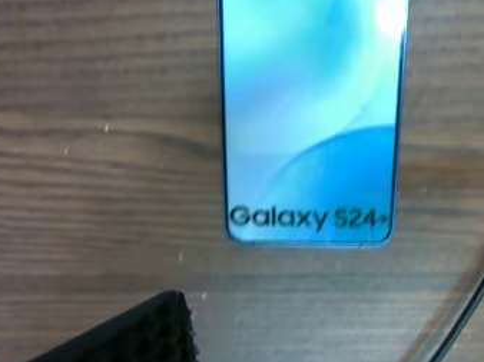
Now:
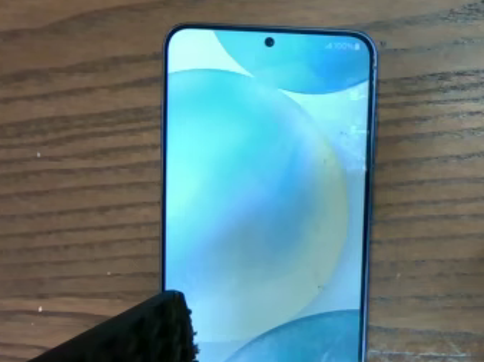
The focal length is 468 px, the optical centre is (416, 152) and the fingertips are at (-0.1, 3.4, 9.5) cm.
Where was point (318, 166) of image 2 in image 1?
[358, 0]
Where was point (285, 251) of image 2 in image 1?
[331, 74]
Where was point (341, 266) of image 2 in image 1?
[380, 88]
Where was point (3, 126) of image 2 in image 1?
out of view
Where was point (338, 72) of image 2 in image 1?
out of view
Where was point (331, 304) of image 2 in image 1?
[372, 119]
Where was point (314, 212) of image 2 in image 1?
[354, 41]
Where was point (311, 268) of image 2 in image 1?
[350, 90]
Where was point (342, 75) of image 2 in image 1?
out of view
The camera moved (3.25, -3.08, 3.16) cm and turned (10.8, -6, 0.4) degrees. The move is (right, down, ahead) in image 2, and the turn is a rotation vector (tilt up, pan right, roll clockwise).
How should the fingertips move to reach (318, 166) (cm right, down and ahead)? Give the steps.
Same point in image 1: (358, 0)
Lens distortion: small
With the camera's turn undone = (358, 0) rotated by (-10.8, 6, -0.4) degrees = (408, 94)
Parallax in x = 408 - 318 = 90 px
Pixels from centre = 408 - 416 = -8 px
Depth = (focal length * move right - pixels from centre * move ahead) / parallax = (468 * 3.25 - (-8) * 3.16) / 90 = (1521 - (-25.28)) / 90 = 1546.28 / 90 = 17.2 cm
Right of the camera = (x - centre x) * depth / focal length = (318 - 416) * 17.2 / 468 = -3.6 cm
Down from the camera = (y - centre y) * depth / focal length = (166 - 152) * 17.2 / 468 = 0.5 cm
Offset = (right, down, depth) - fingertips = (-3.6, 0.5, 17.2) - (-0.1, 3.4, 9.5) = (-3.5, -2.9, 7.7) cm
Between the fingers? no
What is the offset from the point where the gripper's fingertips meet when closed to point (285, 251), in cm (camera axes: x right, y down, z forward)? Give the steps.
Same point in image 1: (331, 74)
Lens distortion: small
With the camera's turn undone = (331, 74) rotated by (-10.8, 6, -0.4) degrees = (382, 164)
Parallax in x = 382 - 285 = 97 px
Pixels from centre = 382 - 416 = -34 px
Depth = (focal length * move right - pixels from centre * move ahead) / parallax = (468 * 3.25 - (-34) * 3.16) / 97 = (1521 - (-107.44)) / 97 = 1628.44 / 97 = 16.8 cm
Right of the camera = (x - centre x) * depth / focal length = (285 - 416) * 16.8 / 468 = -4.7 cm
Down from the camera = (y - centre y) * depth / focal length = (251 - 152) * 16.8 / 468 = 3.6 cm
Offset = (right, down, depth) - fingertips = (-4.7, 3.6, 16.8) - (-0.1, 3.4, 9.5) = (-4.6, 0.2, 7.3) cm
Between the fingers? no
